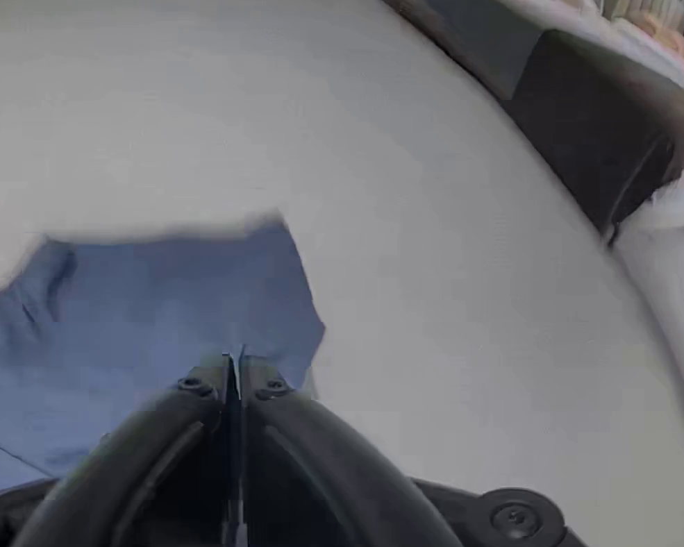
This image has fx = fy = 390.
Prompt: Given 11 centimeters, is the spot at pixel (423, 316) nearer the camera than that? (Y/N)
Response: N

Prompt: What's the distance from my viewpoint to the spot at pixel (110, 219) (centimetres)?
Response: 22.8 centimeters

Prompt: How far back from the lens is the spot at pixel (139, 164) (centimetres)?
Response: 26.3 centimeters

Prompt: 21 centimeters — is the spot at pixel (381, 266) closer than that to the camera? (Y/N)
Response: N

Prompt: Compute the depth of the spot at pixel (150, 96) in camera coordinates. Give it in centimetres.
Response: 31.7 centimeters

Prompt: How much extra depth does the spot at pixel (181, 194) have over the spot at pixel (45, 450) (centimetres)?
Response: 11.6 centimeters

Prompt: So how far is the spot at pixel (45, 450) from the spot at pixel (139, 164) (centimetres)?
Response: 21.3 centimeters

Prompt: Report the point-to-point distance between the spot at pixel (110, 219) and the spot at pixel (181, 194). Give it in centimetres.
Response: 5.4 centimeters

